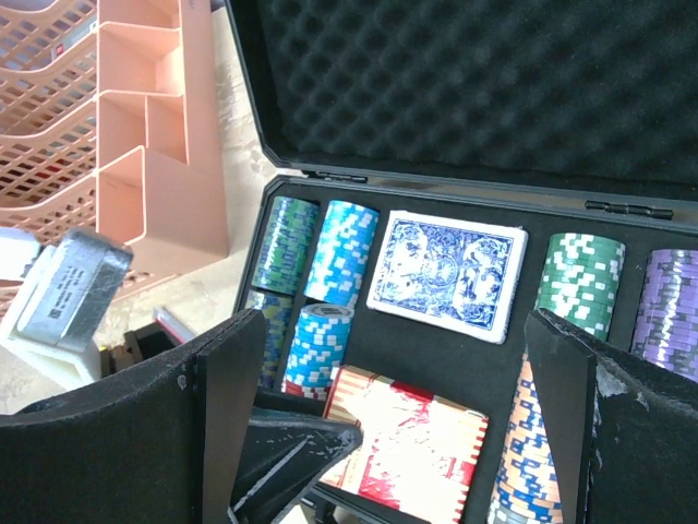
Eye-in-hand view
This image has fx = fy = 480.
depth of the surface at (x=143, y=43)
The surface at (x=143, y=43) sits about 51.3 cm away.
what depth is the surface at (x=271, y=90) at
It's 35.7 cm away.
In this picture, how far from the camera is the surface at (x=549, y=251)?
24.8 cm from the camera.
distance from camera to the surface at (x=549, y=212)?
About 25.8 cm.
Give me the depth of the surface at (x=312, y=436).
24.9 cm from the camera.
